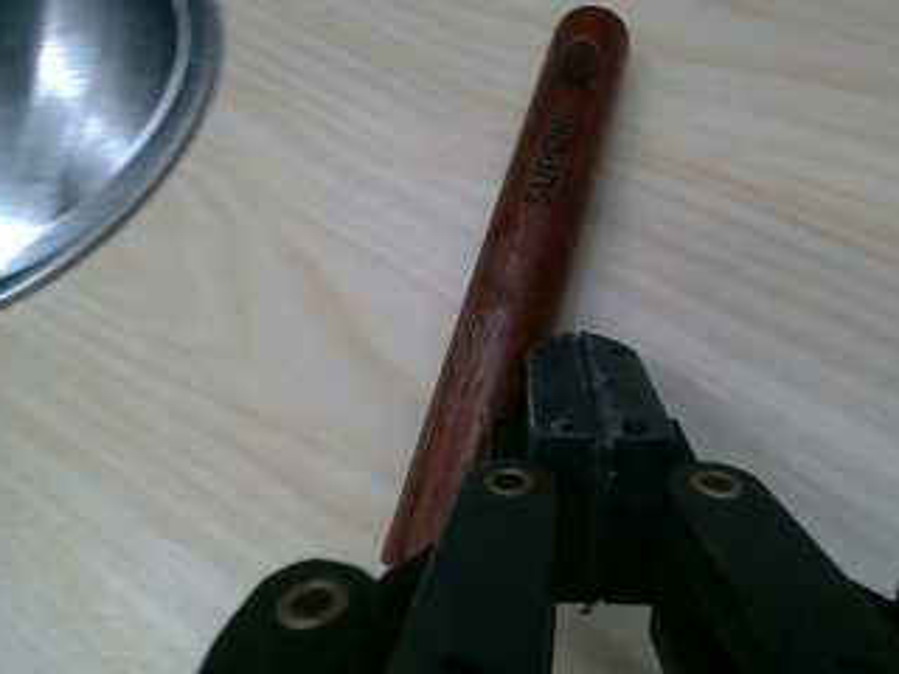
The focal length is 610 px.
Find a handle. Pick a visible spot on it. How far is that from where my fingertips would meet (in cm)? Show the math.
Where the fingertips would meet: at (564, 372), depth ≈ 11.2 cm
Handle: at (526, 237), depth ≈ 10.1 cm
Forward = object depth − fingertip depth = 10.1 − 11.2 = -1.1 cm
Right of the fingertips ≈ -0.7 cm
Down from the fingertips ≈ -2.3 cm
Straight-line distance = √(forward² + right² + down²) = √((-1.1)² + (-0.7)² + (-2.3)²) = 2.6 cm
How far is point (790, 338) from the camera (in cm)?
12.2
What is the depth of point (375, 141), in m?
0.150
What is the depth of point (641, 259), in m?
0.131
